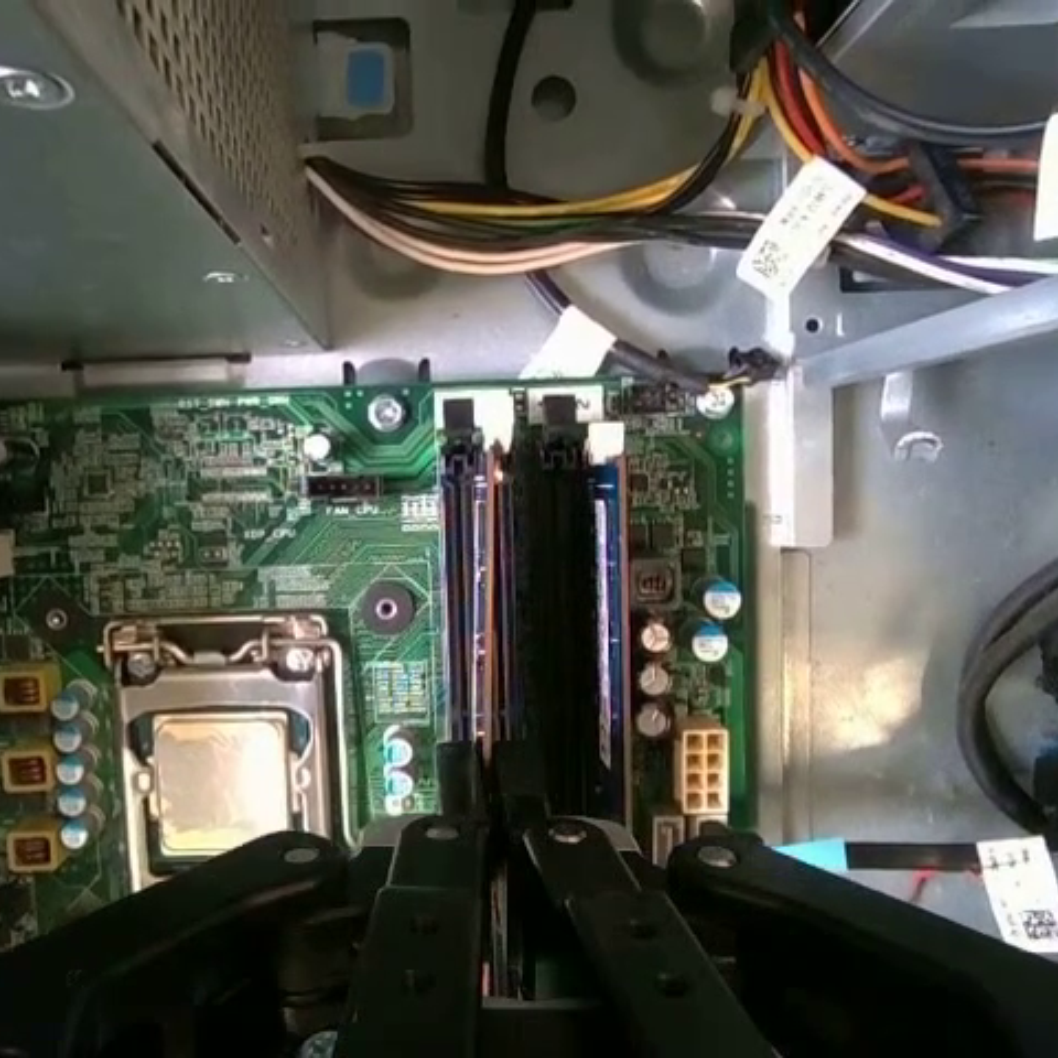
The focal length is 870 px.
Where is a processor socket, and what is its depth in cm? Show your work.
Position in the image: (230, 728)
Edges: (121, 756), (342, 731)
Apparent span = √((342 − 121)² + (756 − 731)²) = 222 px
True span ≈ 5.0 cm
Depth = focal length × true span / apparent span = 870 × 5.0 / 222 = 19.6 cm
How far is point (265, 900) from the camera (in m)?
0.099
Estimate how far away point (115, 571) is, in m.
0.196
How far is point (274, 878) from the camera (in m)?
0.103
